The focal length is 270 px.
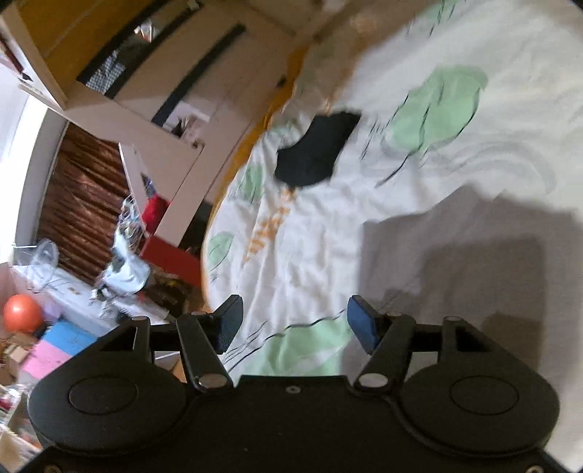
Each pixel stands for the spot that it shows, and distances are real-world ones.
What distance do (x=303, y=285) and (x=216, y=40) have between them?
1282 mm

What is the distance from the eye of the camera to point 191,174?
105.4 centimetres

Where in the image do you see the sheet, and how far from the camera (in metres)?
[473, 44], 0.343 metres

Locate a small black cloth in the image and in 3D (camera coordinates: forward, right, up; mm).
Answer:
[313,149], at (649, 44, 223)

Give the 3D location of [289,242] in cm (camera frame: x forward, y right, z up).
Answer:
(59.8, -1.2, -0.8)

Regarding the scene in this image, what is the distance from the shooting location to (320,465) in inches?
1.34

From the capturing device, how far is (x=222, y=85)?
1.091m

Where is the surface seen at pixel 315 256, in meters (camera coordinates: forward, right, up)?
(0.481, 0.035, -0.031)

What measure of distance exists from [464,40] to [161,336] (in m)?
0.668

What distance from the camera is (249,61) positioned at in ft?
3.707

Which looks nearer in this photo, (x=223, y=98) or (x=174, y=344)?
(x=174, y=344)

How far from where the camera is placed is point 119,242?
177.1 cm

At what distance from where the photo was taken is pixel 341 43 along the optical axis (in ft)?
3.136

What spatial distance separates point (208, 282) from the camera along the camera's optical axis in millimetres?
787

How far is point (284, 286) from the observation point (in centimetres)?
50.7

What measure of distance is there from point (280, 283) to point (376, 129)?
382 millimetres

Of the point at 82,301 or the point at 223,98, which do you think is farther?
the point at 82,301

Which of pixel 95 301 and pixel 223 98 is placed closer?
pixel 223 98

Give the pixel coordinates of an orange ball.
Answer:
[22,312]

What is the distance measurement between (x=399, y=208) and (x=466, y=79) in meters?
0.283

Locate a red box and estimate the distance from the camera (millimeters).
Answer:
(171, 254), 1009 millimeters
